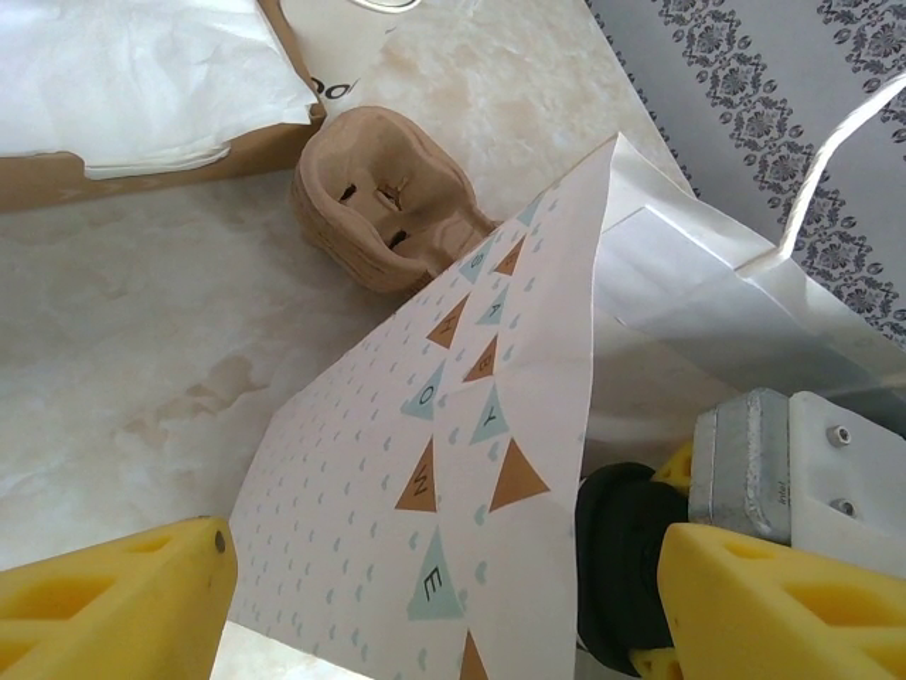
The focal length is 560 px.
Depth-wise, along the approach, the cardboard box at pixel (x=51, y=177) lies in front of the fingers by 22 centimeters.
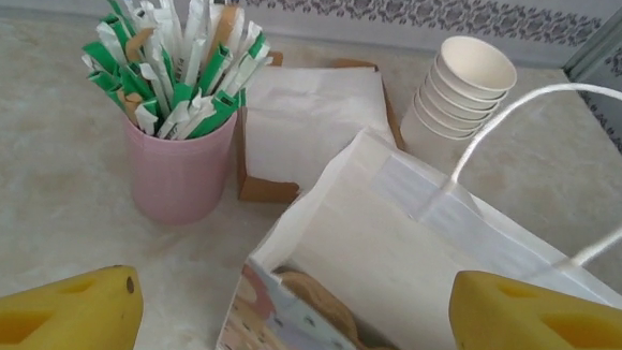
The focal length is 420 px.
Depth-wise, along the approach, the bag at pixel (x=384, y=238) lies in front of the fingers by 18 centimeters.
